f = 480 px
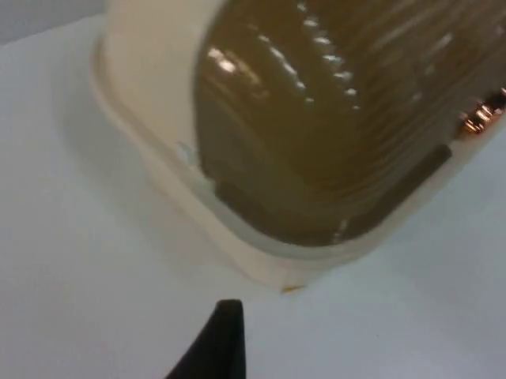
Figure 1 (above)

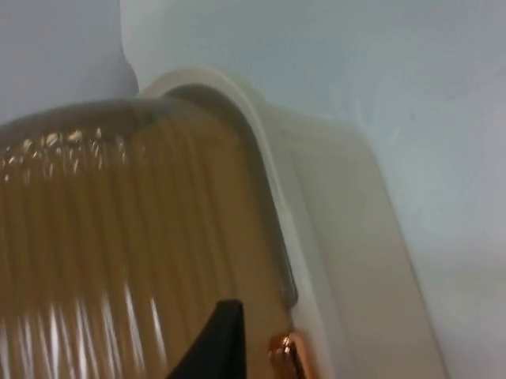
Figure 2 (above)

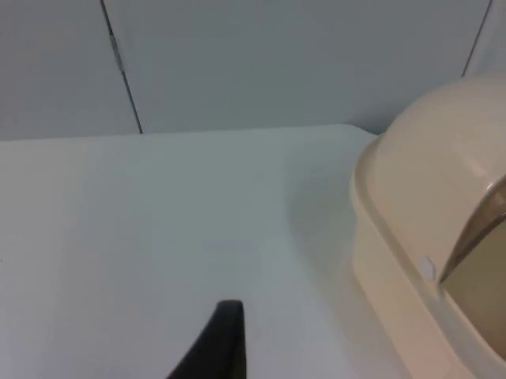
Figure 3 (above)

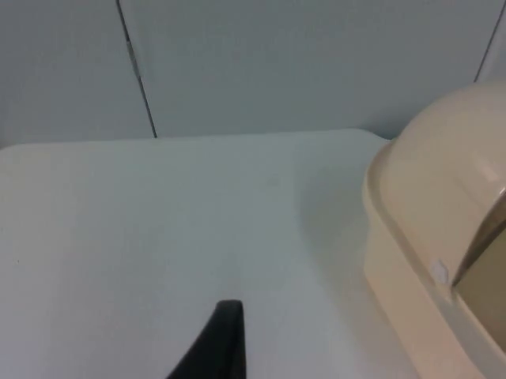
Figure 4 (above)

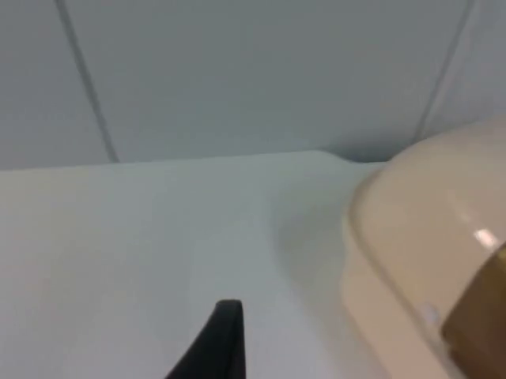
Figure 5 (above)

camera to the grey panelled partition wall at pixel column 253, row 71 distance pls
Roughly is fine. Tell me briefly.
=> 53 centimetres from the camera.
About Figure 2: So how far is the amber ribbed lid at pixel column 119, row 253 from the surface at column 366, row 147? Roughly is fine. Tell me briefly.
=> Approximately 19 centimetres.
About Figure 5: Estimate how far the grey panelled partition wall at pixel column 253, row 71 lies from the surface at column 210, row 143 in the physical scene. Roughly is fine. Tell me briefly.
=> Roughly 12 centimetres.
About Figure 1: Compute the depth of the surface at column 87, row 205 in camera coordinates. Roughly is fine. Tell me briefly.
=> About 45 centimetres from the camera.
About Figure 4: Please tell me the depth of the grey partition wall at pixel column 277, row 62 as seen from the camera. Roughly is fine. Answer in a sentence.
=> It's about 56 centimetres away.
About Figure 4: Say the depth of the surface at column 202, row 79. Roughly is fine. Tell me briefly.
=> 57 centimetres.
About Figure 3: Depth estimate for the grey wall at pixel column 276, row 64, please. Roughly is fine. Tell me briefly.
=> 56 centimetres.
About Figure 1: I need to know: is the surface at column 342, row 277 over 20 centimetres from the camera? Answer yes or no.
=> yes
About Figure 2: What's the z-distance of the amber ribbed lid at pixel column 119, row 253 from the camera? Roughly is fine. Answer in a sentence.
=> It's 21 centimetres away.
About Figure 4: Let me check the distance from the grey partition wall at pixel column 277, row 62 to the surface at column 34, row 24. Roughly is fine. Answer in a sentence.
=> That's roughly 26 centimetres.
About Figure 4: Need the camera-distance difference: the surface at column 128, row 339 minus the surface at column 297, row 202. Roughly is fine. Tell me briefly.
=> Close to -10 centimetres.
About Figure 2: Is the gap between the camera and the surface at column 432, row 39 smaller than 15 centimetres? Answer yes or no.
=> no
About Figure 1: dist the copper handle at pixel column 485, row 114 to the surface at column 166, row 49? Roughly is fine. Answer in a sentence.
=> I get 22 centimetres.
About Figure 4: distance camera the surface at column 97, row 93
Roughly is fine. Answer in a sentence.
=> I'd say 58 centimetres.
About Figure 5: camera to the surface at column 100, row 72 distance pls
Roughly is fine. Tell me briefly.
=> Looks like 50 centimetres.
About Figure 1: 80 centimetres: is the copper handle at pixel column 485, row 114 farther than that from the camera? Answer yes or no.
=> no
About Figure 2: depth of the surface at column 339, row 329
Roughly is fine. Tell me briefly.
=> Looks like 21 centimetres.
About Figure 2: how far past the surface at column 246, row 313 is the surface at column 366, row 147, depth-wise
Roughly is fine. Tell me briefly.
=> 13 centimetres more distance.
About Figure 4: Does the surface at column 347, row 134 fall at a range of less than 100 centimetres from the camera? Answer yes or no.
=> yes
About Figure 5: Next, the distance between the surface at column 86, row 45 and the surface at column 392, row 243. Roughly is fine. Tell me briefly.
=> Around 34 centimetres, point to point.
